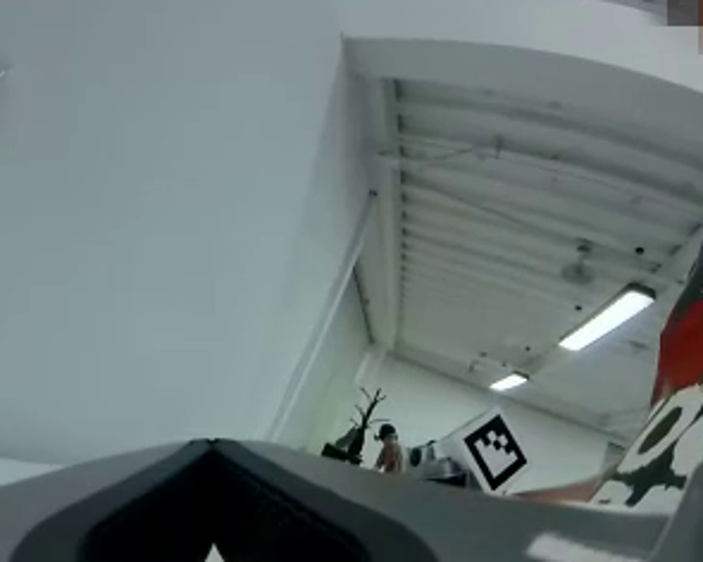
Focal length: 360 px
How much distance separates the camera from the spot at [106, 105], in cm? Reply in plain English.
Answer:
Looking through the camera, the spot at [106, 105] is about 48.6 centimeters away.
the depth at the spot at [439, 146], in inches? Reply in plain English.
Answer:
Seen from the camera, the spot at [439, 146] lies at a depth of 84.3 inches.
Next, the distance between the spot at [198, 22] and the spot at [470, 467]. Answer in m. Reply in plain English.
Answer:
The spot at [198, 22] and the spot at [470, 467] are 0.902 meters apart.
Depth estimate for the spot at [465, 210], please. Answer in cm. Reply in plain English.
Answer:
The spot at [465, 210] is at a depth of 265.9 centimeters.
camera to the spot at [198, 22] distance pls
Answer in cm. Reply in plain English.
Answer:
Relative to the camera, the spot at [198, 22] sits at a depth of 63.8 centimeters.
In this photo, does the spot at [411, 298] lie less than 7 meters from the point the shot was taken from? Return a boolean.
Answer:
True
